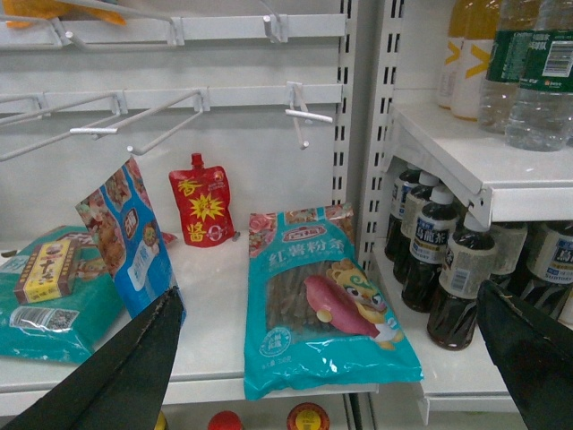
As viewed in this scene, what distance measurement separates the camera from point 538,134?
15.06 inches

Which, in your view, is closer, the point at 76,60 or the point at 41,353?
the point at 41,353

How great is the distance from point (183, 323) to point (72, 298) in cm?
14.7

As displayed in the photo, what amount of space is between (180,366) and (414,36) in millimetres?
598

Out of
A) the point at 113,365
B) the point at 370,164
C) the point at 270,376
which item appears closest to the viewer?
the point at 113,365

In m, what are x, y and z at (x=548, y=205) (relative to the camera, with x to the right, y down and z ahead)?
(0.224, -0.016, 0.314)

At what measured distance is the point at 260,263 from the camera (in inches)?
23.40

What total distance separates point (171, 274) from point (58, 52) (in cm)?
38.4

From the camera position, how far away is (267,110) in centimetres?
61.6

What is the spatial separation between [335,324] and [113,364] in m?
0.393

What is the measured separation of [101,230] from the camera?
36.7 cm

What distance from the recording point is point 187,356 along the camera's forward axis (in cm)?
45.6

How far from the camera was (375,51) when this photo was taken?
59.8 cm

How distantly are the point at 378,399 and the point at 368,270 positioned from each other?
0.267m

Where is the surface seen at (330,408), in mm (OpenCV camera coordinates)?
(74, 375, 724)

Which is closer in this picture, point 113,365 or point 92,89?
point 113,365

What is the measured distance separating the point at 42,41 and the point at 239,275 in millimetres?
452

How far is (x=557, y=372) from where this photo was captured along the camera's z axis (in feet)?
0.245

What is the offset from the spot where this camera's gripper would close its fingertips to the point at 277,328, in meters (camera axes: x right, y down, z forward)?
(-0.029, 0.110, 0.357)

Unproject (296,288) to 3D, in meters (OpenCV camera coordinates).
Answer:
(0.004, 0.091, 0.508)

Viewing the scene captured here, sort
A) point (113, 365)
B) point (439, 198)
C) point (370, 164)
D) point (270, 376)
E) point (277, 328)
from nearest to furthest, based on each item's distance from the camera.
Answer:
1. point (113, 365)
2. point (270, 376)
3. point (277, 328)
4. point (439, 198)
5. point (370, 164)

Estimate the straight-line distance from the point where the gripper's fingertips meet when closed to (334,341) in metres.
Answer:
0.346

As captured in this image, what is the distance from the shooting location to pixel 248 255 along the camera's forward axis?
650 mm

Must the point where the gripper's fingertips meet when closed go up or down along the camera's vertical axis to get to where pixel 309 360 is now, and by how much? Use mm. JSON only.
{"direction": "down", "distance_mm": 134}

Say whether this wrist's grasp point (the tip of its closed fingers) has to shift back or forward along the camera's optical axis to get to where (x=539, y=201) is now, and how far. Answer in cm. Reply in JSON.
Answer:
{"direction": "forward", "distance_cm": 21.3}

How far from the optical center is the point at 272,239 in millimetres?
647

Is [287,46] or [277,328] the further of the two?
[287,46]
